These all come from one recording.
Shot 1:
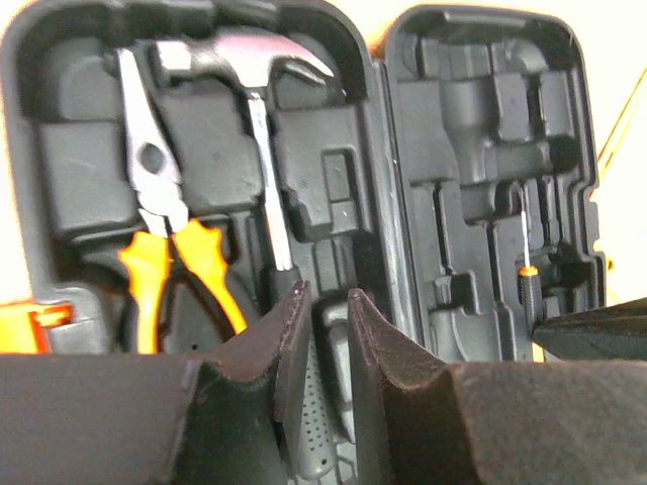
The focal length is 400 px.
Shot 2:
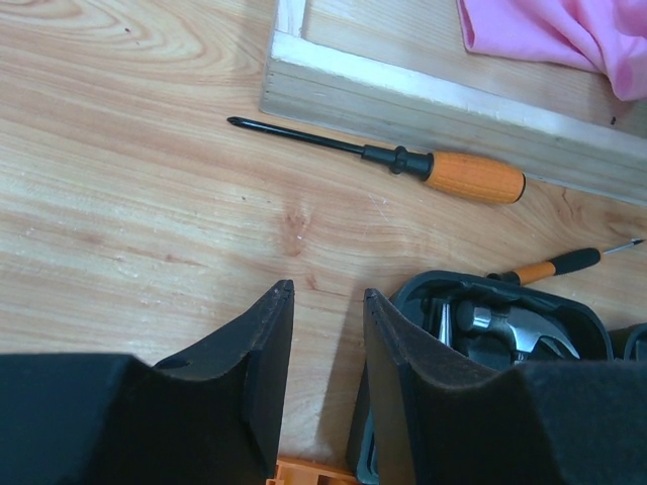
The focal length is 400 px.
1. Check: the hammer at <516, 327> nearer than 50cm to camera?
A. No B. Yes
B. Yes
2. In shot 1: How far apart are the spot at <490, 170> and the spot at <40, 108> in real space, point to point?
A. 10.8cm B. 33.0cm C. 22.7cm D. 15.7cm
C. 22.7cm
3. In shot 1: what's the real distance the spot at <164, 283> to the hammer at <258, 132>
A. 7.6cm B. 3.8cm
A. 7.6cm
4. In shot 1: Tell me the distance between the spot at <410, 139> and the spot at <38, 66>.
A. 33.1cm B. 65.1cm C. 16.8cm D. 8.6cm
C. 16.8cm
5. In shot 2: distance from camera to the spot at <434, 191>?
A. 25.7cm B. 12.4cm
A. 25.7cm
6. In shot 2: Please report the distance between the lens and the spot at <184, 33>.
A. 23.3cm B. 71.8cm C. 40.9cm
A. 23.3cm
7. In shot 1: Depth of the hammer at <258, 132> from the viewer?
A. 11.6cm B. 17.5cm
B. 17.5cm
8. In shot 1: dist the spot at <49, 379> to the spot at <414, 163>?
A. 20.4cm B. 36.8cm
A. 20.4cm
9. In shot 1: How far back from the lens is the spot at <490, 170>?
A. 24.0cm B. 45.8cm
A. 24.0cm
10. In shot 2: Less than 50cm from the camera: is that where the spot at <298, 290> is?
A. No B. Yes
B. Yes
